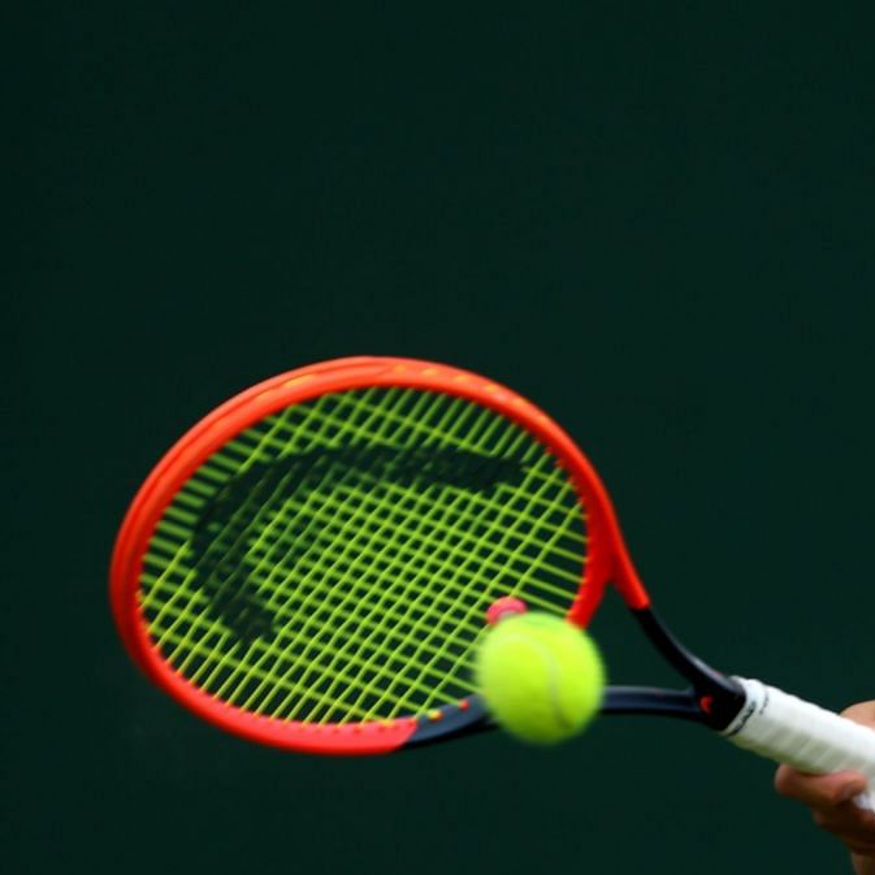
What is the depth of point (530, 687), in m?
17.93
